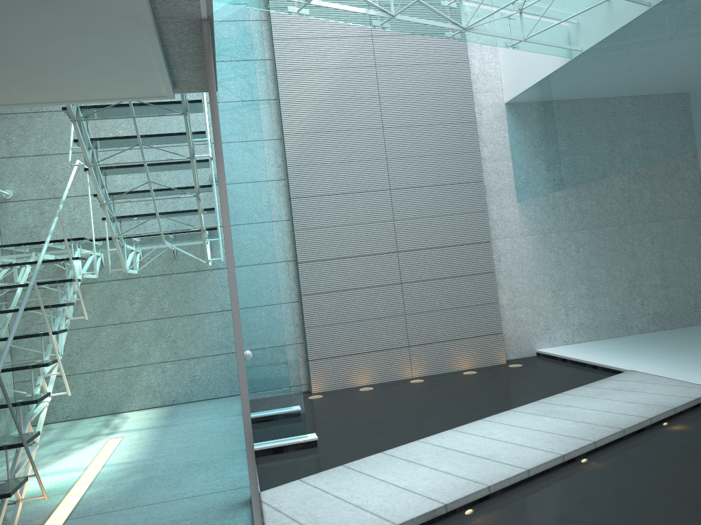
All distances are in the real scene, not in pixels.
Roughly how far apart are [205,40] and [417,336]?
4248 millimetres

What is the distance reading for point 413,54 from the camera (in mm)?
6143

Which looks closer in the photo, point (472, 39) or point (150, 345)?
point (472, 39)

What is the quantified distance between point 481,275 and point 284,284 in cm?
274

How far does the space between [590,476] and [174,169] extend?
3.30 meters

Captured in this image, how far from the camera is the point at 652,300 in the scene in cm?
670

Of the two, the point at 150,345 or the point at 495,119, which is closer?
the point at 150,345

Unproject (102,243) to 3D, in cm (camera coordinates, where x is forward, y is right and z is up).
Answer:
(495, -202, -1)

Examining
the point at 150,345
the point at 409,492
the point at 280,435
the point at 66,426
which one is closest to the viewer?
the point at 409,492

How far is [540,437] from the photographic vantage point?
11.2 feet

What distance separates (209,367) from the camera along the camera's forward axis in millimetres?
5710

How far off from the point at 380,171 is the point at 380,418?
2494mm

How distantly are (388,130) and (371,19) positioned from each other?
2040mm

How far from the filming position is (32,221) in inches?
216

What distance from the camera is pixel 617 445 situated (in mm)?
3317

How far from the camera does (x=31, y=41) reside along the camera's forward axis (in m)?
2.17

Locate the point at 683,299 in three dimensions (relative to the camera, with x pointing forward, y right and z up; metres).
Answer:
(6.78, 3.72, -0.65)

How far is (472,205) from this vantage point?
6.15m

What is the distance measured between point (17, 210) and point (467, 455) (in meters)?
4.49

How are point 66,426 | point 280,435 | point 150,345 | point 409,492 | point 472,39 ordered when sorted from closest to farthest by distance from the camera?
point 409,492, point 280,435, point 472,39, point 66,426, point 150,345

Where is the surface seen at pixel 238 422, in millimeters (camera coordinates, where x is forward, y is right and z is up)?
(4649, -858, -1386)

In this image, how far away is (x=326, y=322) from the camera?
19.0 feet
